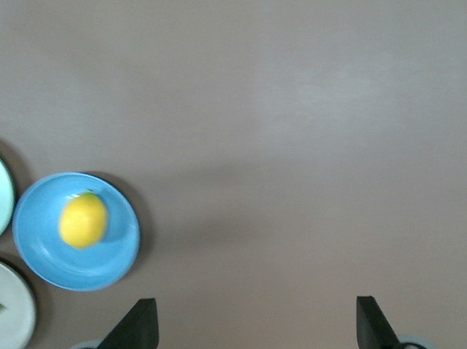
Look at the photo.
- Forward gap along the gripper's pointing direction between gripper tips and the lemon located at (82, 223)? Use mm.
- Roughly 341mm ahead of the tips.
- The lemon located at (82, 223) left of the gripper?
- Yep.
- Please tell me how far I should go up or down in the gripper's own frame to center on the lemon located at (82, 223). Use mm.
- Shift 47mm down.
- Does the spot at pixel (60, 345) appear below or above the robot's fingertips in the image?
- In the image, the spot at pixel (60, 345) is below the robot's fingertips.
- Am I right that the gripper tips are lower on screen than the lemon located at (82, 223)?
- Yep.
